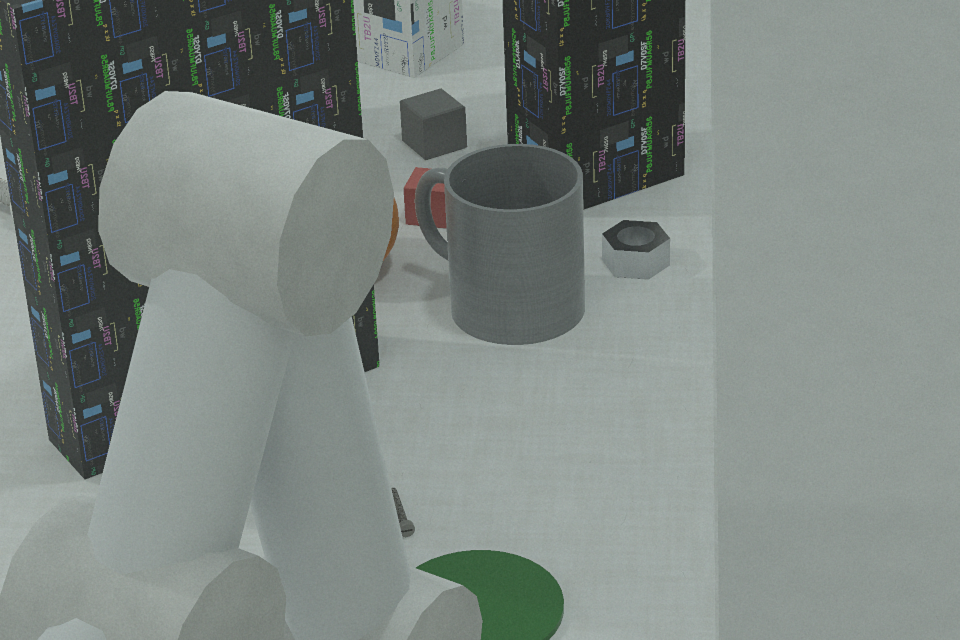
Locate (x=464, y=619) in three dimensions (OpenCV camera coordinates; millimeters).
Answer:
(-7, 130, 1088)

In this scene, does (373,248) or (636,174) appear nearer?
(373,248)

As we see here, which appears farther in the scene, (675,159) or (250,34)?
(675,159)

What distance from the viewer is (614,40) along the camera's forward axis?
162.6 cm

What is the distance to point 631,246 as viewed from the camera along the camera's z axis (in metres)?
1.60

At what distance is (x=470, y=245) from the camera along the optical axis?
1516 millimetres

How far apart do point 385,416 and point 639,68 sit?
32.1 cm

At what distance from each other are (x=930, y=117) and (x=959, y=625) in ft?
3.80

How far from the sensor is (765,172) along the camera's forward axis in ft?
11.59

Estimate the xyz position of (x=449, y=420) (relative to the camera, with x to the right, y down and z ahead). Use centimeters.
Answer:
(-1.8, 5.9, 147.7)

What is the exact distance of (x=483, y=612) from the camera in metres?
1.32

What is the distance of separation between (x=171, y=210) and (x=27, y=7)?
0.42 metres

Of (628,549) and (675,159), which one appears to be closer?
(628,549)

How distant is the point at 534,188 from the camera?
62.00 inches

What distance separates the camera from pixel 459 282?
154.1cm

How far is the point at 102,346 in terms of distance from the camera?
1405 mm

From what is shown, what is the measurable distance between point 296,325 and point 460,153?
33.71 inches
